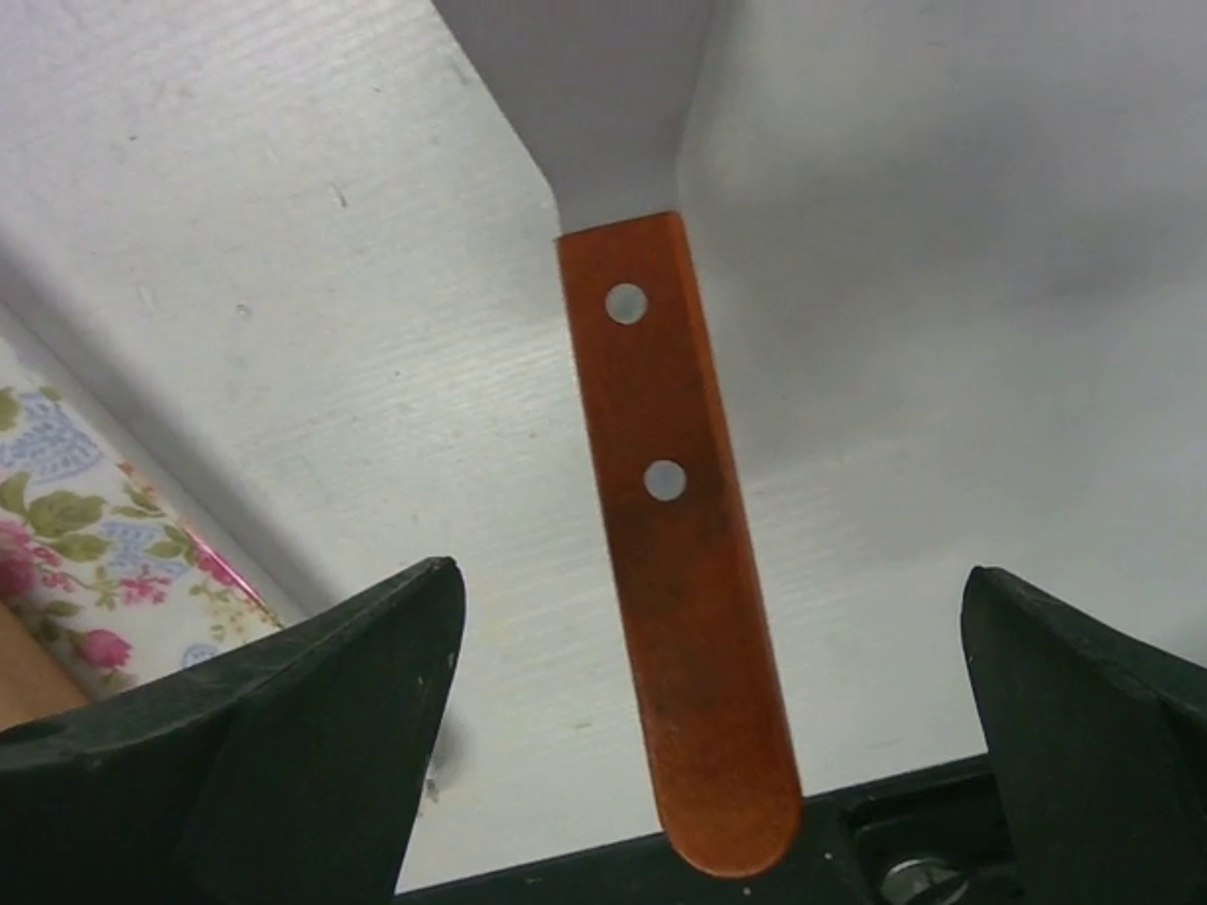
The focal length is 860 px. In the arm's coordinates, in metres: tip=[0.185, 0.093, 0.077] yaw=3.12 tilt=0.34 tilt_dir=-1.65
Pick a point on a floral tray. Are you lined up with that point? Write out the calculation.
Floral tray: pixel (24, 490)
Spot straight below the gripper: (710, 575)
Offset right in the image ≈ -0.178 m
Offset up in the image ≈ -0.024 m (as if seen from straight overhead; perspective puts the point's pixel above the landing spot)
Image right, in the arm's axes = (cos(yaw), sin(yaw)) = (cos(3.12), sin(3.12)) = (-1.000, 0.022)
Image up, in the arm's axes = (-sin(yaw), cos(yaw)) = (-0.022, -1.000)
Move = offset right × image right + offset up × image up = -0.178 × (-1.000, 0.022) + (-0.024) × (-0.022, -1.000) = (0.179, 0.020) m
Goal = tip + move = (0.185, 0.093) + (0.179, 0.020) = (0.364, 0.113) m
Distance to move = √(0.179² + 0.020²) = 0.180 m
Lined up (within 0.02 m)? 0.180 ≥ 0.02, so no
